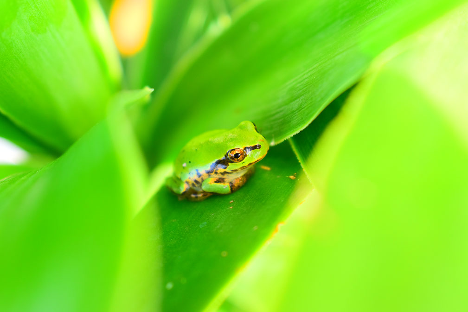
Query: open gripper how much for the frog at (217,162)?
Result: 17 millimeters
